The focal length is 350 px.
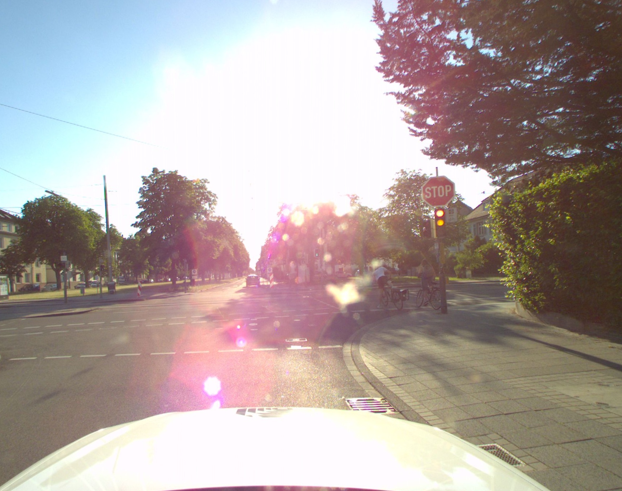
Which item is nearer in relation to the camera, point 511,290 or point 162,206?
point 511,290

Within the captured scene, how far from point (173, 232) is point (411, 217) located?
2646 centimetres

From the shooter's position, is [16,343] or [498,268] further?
[498,268]

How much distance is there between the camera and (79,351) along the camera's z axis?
6619 millimetres

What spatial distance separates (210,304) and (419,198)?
1056 cm

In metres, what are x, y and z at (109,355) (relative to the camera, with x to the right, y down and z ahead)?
(-4.00, 2.14, 6.23)

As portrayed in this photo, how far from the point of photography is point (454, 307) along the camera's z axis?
41.8ft

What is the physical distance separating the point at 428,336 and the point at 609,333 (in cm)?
283

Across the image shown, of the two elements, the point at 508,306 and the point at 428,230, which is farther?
the point at 428,230

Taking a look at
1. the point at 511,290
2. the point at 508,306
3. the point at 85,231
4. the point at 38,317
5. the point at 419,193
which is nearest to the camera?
the point at 511,290

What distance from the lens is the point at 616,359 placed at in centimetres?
527

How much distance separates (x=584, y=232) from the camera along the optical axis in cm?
665

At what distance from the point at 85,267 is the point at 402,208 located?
182 ft

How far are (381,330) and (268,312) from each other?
536 centimetres

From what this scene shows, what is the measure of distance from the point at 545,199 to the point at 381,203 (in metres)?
32.8

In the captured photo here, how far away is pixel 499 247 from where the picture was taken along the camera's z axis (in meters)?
10.2

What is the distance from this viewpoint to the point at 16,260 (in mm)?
42974

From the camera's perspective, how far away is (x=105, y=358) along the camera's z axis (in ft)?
19.7

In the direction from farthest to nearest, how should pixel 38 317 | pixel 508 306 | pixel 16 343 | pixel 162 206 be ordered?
pixel 162 206
pixel 38 317
pixel 508 306
pixel 16 343

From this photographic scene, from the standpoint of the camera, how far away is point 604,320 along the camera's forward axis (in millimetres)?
6833

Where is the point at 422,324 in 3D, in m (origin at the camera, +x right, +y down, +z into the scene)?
(2.68, 1.96, 9.00)

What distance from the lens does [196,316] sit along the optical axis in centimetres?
1203

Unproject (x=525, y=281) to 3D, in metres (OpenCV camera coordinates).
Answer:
(4.85, 0.87, 8.85)
